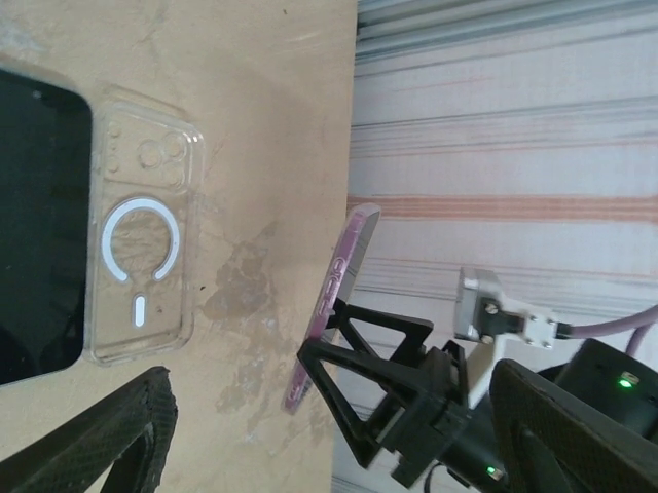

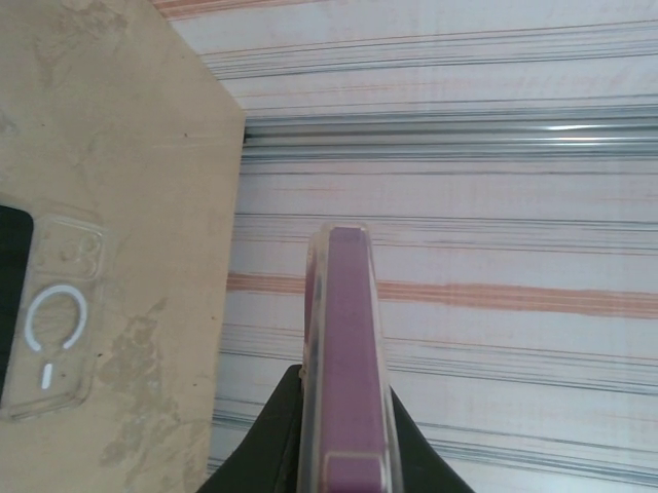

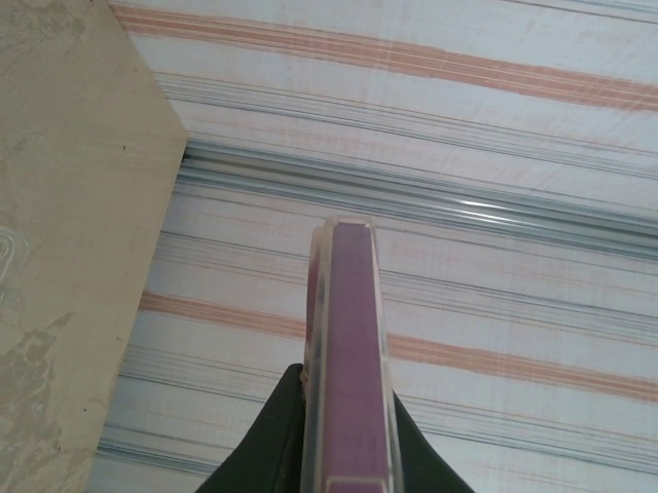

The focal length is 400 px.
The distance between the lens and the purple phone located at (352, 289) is 0.07 metres.
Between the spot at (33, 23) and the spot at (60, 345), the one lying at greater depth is the spot at (60, 345).
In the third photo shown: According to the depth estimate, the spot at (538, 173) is 0.57 metres from the camera.
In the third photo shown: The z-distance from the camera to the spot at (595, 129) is 0.46 metres.
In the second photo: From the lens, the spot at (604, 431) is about 0.54 metres away.
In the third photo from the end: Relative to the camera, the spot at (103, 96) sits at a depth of 0.23 metres.
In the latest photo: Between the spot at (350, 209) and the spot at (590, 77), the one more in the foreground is the spot at (590, 77).
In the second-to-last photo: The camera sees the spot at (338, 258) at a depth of 0.08 metres.
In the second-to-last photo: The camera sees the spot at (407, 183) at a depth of 0.65 metres.
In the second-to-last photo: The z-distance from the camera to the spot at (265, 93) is 0.59 metres.
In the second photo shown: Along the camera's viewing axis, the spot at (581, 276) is 0.58 metres out.
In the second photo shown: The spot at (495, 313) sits 0.60 metres from the camera.
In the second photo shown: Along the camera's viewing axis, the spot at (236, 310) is 0.68 metres out.
